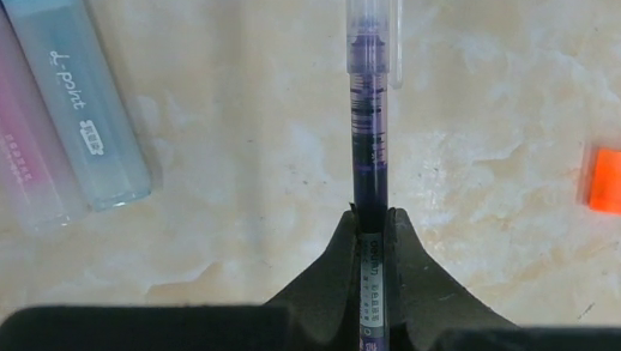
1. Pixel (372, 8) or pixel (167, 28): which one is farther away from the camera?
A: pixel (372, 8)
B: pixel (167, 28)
B
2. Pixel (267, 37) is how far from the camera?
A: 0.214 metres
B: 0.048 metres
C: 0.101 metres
A
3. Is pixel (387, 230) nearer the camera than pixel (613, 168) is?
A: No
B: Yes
B
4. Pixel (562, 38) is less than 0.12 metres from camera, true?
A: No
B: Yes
A
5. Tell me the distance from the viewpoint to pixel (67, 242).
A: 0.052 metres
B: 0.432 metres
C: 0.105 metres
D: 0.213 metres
D
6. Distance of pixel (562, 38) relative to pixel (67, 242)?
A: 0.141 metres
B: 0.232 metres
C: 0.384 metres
B
